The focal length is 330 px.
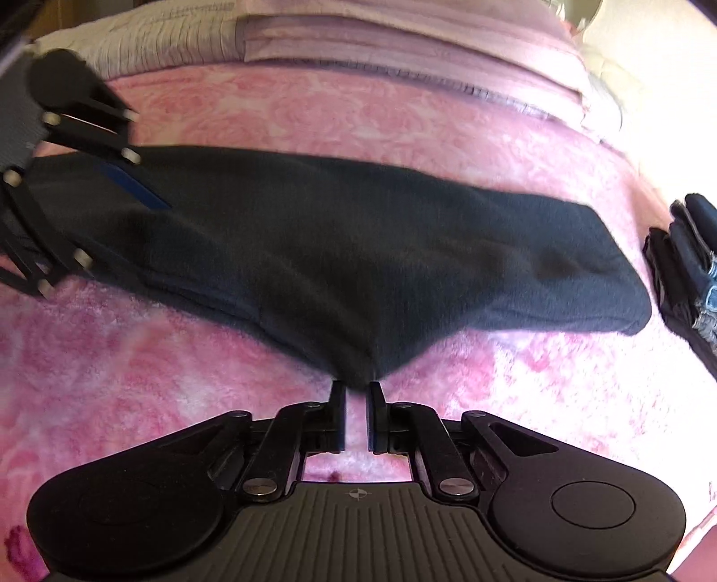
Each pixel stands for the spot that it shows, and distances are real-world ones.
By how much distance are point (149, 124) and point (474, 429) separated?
1.674 ft

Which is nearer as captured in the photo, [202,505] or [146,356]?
[202,505]

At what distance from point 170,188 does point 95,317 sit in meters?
0.142

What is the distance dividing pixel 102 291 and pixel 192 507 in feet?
0.792

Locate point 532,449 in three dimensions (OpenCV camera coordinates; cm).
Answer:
(4.6, 3.5, 7.1)

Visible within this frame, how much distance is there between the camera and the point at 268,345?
0.219 m

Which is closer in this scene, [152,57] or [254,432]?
[254,432]

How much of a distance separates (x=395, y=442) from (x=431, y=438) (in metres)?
0.021

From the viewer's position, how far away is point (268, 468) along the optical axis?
0.064 m

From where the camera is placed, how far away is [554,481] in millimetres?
53

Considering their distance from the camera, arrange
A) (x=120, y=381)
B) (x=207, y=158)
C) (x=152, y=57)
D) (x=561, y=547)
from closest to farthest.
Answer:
(x=561, y=547) → (x=120, y=381) → (x=207, y=158) → (x=152, y=57)

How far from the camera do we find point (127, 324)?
0.204m

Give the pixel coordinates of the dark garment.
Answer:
[359, 251]

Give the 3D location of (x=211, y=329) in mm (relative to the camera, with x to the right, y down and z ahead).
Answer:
(-97, 12, 219)

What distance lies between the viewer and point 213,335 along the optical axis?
21.6 centimetres

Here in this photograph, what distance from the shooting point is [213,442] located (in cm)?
7.3

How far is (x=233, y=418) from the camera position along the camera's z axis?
3.41 inches

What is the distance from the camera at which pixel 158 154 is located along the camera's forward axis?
0.289 meters
